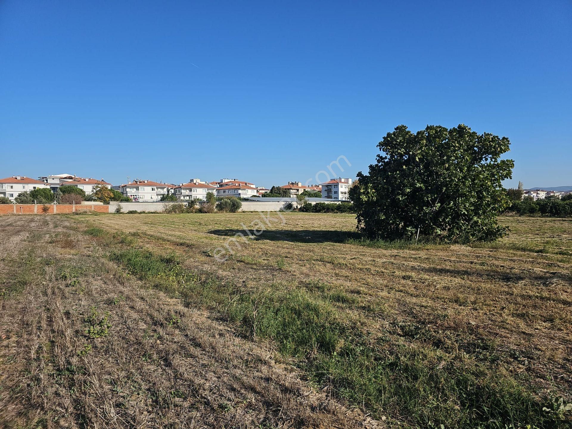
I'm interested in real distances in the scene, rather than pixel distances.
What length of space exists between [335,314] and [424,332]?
4.57ft

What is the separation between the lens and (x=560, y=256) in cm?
1095

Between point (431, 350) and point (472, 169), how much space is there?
1175 cm

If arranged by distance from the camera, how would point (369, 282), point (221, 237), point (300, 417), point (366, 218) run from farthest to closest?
point (221, 237) → point (366, 218) → point (369, 282) → point (300, 417)

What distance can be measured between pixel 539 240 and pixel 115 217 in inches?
1677

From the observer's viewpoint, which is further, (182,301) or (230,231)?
(230,231)

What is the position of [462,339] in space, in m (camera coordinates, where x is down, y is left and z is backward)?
(1.74, -2.46, -4.64)

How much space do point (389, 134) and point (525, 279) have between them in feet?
29.7

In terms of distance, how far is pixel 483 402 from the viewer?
10.7ft

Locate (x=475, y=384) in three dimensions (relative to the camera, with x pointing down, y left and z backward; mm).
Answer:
(1780, -1990, -3500)

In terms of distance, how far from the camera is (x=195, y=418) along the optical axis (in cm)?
306

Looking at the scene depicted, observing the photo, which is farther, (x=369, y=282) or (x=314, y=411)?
(x=369, y=282)

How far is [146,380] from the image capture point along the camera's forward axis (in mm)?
3709

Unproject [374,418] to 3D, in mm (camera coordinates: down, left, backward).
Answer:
(1908, -831, -3121)

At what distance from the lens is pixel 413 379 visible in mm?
3697

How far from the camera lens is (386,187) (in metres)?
14.5

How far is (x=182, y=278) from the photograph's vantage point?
834 centimetres

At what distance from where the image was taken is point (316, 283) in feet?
25.7

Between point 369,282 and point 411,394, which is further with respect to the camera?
point 369,282

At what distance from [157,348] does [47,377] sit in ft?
3.98

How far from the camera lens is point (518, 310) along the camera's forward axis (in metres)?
5.78

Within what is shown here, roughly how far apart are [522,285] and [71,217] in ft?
143

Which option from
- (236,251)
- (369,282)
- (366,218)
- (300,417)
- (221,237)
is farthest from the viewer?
(221,237)
